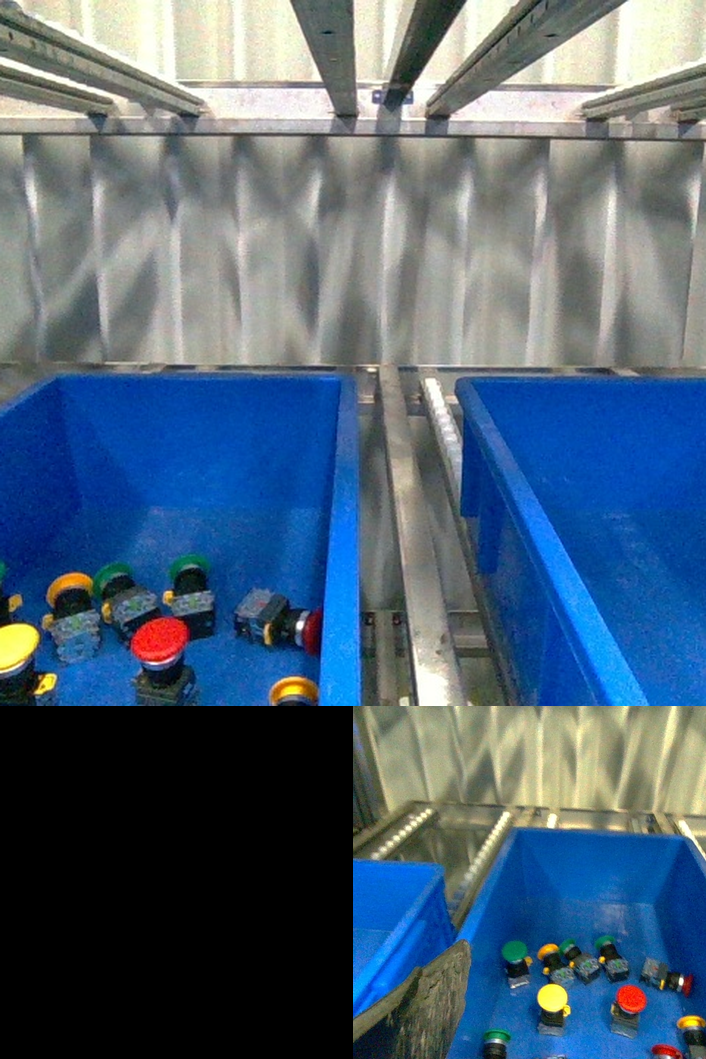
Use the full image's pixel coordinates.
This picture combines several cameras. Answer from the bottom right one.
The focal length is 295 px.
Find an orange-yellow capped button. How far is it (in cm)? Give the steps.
Location: (548, 951)
Edges: (537, 956), (556, 945)
Apparent span = √((556 - 537)² + (956 - 945)²) = 22 px
Real span ≈ 3.8 cm
Depth = focal length × real span / apparent span = 295 × 3.8 / 22 = 51.0 cm
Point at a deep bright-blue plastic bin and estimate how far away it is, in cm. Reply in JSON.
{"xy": [499, 891], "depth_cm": 46.5}
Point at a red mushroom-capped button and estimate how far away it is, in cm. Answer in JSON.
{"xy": [629, 999], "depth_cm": 40.3}
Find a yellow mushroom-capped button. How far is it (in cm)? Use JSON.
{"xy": [552, 998], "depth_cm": 40.3}
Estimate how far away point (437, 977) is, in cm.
8.0
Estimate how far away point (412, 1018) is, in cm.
6.9
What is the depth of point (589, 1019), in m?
0.43
